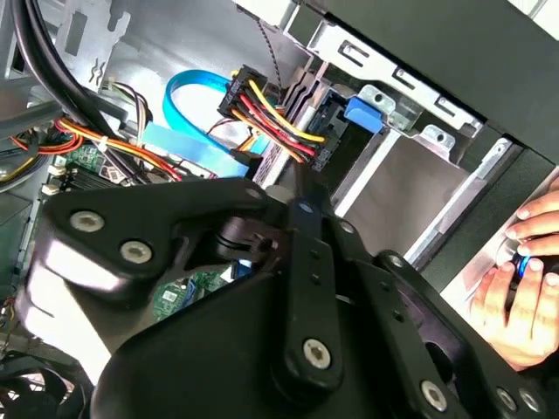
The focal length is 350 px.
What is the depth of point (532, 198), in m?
0.358
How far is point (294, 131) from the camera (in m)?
0.155
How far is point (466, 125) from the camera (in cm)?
14.8
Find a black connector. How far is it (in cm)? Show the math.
Pixel: (239, 86)
Edge pixels: (225, 116), (257, 71)
Span in the image = sqrt((257 - 225)^2 + (116 - 71)^2) = 55 px
True span ≈ 2.4 cm
Distance = focal length * true span / span in the image = 350 * 2.4 / 55 = 15.3 cm
